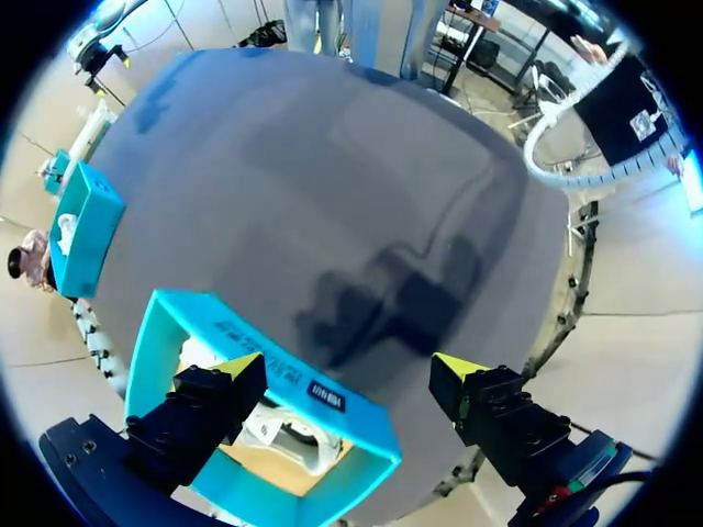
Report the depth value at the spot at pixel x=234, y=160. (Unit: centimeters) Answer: 39.5 centimeters
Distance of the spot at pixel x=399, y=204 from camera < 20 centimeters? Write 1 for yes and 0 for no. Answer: 0
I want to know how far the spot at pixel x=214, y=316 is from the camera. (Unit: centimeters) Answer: 28.9 centimeters
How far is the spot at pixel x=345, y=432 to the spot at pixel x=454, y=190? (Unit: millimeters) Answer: 422 millimeters
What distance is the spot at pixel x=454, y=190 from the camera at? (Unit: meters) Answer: 0.387 meters
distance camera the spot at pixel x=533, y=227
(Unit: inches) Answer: 15.0 inches
